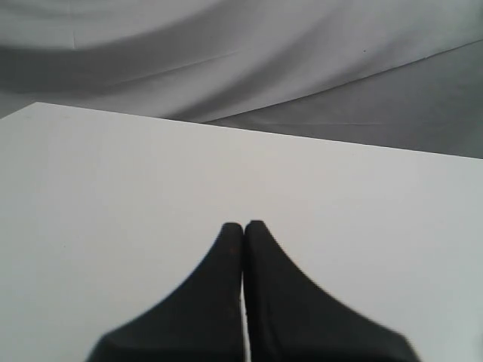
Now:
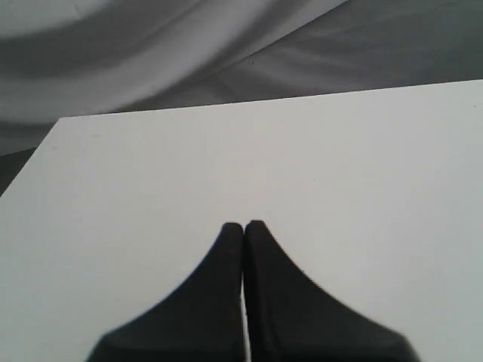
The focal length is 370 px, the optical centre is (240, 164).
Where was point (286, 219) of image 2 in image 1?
[211, 183]
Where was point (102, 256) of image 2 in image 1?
[51, 180]
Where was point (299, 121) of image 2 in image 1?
[234, 137]
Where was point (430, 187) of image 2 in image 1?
[315, 182]
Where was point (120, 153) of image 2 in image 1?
[83, 128]
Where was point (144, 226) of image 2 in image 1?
[94, 170]
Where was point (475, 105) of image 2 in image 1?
[353, 150]
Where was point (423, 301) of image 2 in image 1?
[295, 230]
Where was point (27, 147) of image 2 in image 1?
out of view
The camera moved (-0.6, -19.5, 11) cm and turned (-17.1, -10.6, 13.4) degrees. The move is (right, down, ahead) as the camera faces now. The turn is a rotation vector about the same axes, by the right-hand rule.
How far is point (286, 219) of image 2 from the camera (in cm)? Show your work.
Same point in image 1: (211, 183)
Lens distortion: small
Without the rotation = (211, 183) rotated by (17.1, 10.6, -13.4) degrees = (272, 70)
Disparity in y = 70 - 219 = -149 px
Pixels from centre = 70 - 164 = -94 px
Depth = (focal length × move down - pixels from centre × move ahead) / disparity = (370 × (-19.5) - (-94) × 11) / (-149) = (-7215 - (-1034)) / (-149) = -6181 / (-149) = 41.5 cm
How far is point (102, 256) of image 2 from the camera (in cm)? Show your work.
Same point in image 1: (51, 180)
Lens distortion: small
Without the rotation = (51, 180) rotated by (17.1, 10.6, -13.4) degrees = (124, 105)
Disparity in y = 105 - 256 = -151 px
Pixels from centre = 105 - 164 = -59 px
Depth = (focal length × move down - pixels from centre × move ahead) / disparity = (370 × (-19.5) - (-59) × 11) / (-151) = (-7215 - (-649)) / (-151) = -6566 / (-151) = 43.5 cm
